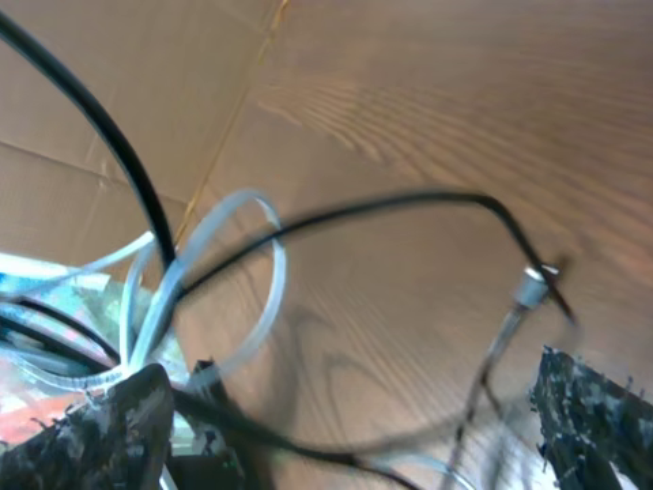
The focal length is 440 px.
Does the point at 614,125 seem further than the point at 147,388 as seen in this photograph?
Yes

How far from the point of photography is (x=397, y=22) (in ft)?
1.79

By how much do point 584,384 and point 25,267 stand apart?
1011 mm

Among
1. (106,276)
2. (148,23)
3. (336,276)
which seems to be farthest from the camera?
(106,276)

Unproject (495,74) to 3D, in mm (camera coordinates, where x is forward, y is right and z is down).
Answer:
(397, 156, -157)

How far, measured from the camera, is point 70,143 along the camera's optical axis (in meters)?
0.81

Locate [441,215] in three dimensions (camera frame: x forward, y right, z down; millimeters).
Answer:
(404, 106, -27)

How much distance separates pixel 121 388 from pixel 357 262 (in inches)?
16.05

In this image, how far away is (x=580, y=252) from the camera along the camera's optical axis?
29.7 cm

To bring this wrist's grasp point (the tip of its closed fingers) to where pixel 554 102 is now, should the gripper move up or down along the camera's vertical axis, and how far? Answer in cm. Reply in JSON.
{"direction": "up", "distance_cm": 14.8}

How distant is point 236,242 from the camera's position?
73.0 centimetres

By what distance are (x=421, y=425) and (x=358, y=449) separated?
0.08m

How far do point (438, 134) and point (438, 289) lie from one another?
158mm

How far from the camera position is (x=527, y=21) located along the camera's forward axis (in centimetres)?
38.5

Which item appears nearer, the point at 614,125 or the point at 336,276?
the point at 614,125

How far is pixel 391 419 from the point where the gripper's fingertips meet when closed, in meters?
0.32

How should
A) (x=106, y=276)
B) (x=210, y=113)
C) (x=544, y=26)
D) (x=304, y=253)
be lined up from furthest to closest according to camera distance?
1. (x=106, y=276)
2. (x=210, y=113)
3. (x=304, y=253)
4. (x=544, y=26)

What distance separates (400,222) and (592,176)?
182 millimetres

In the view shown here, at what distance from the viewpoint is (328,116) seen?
61.5 centimetres

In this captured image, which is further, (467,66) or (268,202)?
(268,202)

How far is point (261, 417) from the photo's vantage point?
21.47 inches

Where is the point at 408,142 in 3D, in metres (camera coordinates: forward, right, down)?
(0.467, 0.088, -0.109)

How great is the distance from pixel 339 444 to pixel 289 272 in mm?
230

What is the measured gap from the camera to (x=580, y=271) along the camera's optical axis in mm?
294

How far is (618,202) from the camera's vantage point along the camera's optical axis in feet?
0.94

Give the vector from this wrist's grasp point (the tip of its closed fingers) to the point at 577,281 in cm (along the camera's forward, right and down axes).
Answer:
(19.8, 16.8, -1.0)

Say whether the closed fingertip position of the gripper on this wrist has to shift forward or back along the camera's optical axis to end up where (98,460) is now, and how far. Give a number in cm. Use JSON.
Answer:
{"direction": "back", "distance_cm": 2.8}
